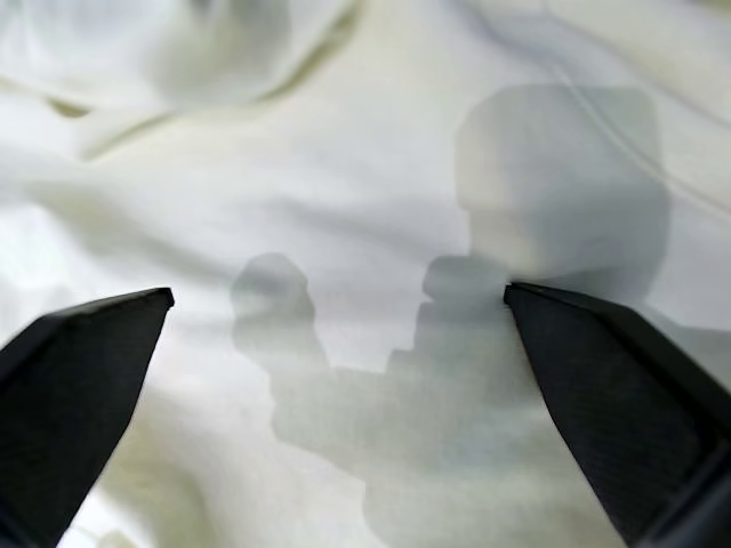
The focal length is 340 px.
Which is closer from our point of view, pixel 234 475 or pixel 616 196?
pixel 616 196

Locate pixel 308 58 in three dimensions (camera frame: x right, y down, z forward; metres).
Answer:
(-0.017, -0.068, 0.102)

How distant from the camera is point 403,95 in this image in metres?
0.094

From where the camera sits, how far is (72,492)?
0.064 metres

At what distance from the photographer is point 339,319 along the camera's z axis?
10.8 cm

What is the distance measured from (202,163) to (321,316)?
0.215 feet

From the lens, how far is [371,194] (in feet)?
0.319

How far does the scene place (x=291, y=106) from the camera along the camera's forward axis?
10.6cm

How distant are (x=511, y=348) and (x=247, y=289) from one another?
0.273ft

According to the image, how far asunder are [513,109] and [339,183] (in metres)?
0.048

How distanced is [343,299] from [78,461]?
0.228 feet

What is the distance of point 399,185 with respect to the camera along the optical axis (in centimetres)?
9.5

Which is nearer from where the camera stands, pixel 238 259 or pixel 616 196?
pixel 616 196

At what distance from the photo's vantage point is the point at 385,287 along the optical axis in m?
0.101

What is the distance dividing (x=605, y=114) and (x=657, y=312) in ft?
0.152

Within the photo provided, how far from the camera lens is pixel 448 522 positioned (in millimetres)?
95

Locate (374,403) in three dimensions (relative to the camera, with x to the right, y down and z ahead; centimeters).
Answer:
(0.2, 3.5, 10.6)

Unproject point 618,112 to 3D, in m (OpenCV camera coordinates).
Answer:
(0.056, -0.039, 0.077)

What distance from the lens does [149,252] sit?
124mm

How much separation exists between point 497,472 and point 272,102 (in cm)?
12.6

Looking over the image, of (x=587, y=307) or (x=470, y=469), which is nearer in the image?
(x=587, y=307)
